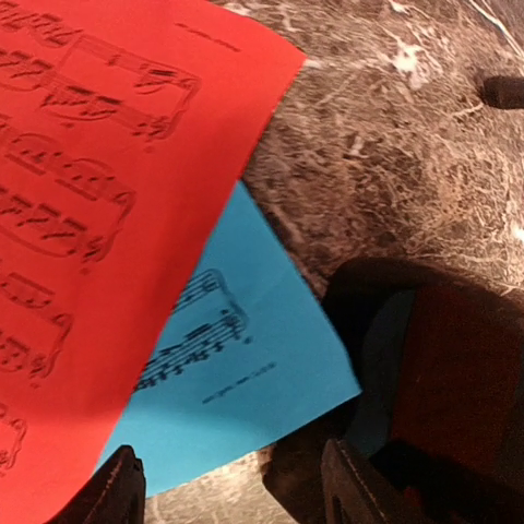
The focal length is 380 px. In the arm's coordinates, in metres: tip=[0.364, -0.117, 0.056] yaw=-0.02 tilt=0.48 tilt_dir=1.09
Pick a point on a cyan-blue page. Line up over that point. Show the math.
Cyan-blue page: pixel (236, 359)
Where the gripper would land: (214, 419)
Error right in the picture ~ 0.008 m
Error up in the picture ~ 0.021 m
Picture right, in the arm's axes = (cos(yaw), sin(yaw)) = (cos(-0.02), sin(-0.02)) = (1.000, -0.020)
Picture up, in the arm's axes = (-sin(yaw), cos(yaw)) = (0.020, 1.000)
Move = error right * picture right + error up * picture up = 0.008 * (1.000, -0.020) + 0.021 * (0.020, 1.000) = (0.008, 0.021) m
Target = tip + move = (0.364, -0.117) + (0.008, 0.021) = (0.372, -0.096) m
Length of the move = sqrt(0.008**2 + 0.021**2) = 0.022 m
Lined up already (within 0.02 m)? 0.022 >= 0.02, so no
